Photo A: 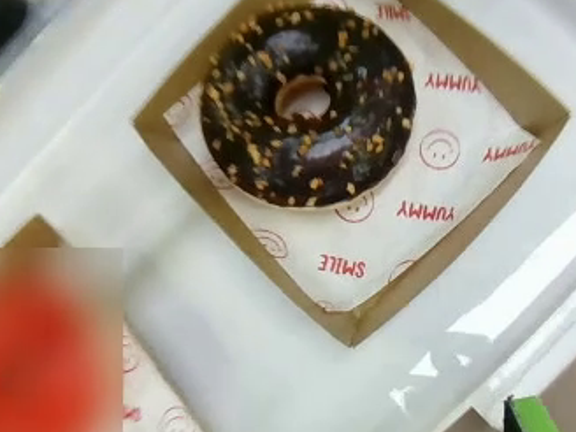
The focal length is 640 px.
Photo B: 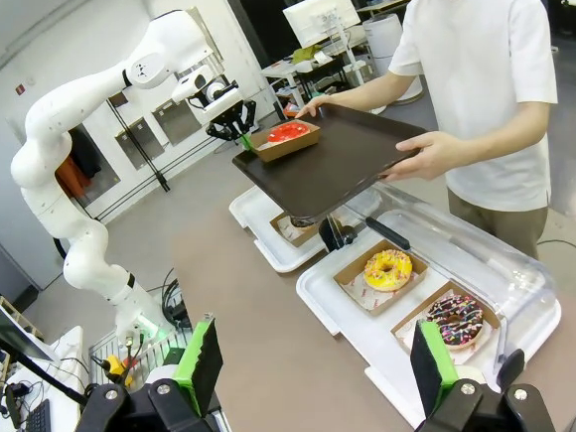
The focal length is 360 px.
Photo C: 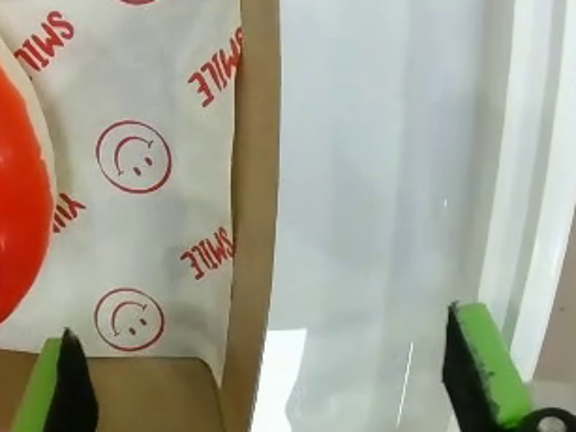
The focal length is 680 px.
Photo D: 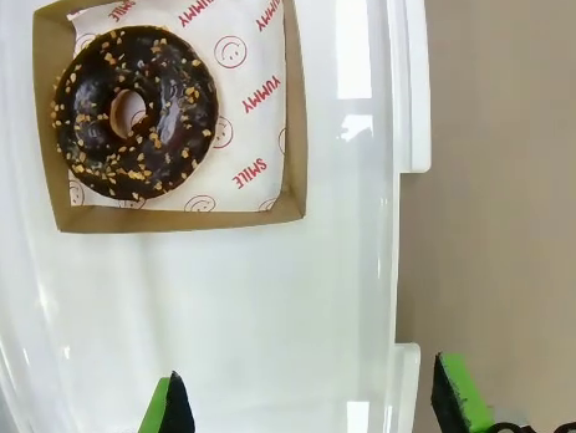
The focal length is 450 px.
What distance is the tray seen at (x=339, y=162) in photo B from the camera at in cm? 65.5 centimeters
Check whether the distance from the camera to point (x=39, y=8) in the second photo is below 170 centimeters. no
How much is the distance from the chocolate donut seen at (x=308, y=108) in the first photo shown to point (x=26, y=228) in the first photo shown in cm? 14.4 centimeters
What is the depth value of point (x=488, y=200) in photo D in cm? 24.5 centimeters
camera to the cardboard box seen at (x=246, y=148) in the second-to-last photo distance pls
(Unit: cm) 14.0 centimeters
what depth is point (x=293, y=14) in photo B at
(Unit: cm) 267.6 centimeters
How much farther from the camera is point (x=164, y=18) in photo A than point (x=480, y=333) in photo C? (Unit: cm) 18.6 centimeters
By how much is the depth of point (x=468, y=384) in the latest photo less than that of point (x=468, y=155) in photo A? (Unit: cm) 15.9 centimeters
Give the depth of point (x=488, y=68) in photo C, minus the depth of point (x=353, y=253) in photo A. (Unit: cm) -13.9 centimeters
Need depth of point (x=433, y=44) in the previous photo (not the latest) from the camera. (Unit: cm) 14.0 centimeters
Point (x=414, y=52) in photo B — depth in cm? 75.5 centimeters
